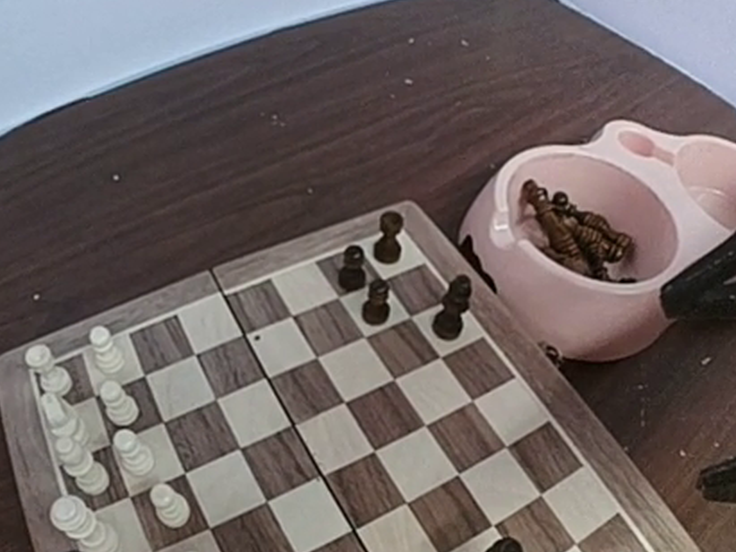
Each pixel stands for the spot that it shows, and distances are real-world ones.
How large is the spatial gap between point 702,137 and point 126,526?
493 mm

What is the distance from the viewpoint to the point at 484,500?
0.890 feet

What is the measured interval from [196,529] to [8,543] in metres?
0.11

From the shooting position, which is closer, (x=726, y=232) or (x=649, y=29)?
(x=726, y=232)

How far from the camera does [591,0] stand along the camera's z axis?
74.8 centimetres

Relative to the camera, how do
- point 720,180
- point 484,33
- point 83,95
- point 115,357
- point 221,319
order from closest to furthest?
point 115,357, point 221,319, point 720,180, point 83,95, point 484,33

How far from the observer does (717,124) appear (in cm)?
56.3

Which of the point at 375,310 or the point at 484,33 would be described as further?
the point at 484,33

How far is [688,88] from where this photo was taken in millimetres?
608

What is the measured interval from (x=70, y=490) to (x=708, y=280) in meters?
0.29

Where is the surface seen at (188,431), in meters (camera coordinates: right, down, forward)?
(-0.089, 0.077, 0.284)

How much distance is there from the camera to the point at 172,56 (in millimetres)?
574

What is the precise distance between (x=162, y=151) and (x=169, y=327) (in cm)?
19.9

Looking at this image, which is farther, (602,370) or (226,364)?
(602,370)

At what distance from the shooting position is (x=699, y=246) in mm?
359

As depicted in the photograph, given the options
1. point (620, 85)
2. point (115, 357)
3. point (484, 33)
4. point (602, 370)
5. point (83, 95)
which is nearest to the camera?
point (115, 357)

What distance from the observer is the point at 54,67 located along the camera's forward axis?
497 mm

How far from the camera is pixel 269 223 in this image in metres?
0.42

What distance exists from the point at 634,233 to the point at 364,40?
351 mm

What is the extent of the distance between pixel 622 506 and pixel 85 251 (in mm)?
371

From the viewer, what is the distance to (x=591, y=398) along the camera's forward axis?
1.114ft

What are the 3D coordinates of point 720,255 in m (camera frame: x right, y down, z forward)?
(0.125, -0.008, 0.188)

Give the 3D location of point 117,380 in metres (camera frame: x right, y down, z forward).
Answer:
(-0.133, 0.056, 0.299)
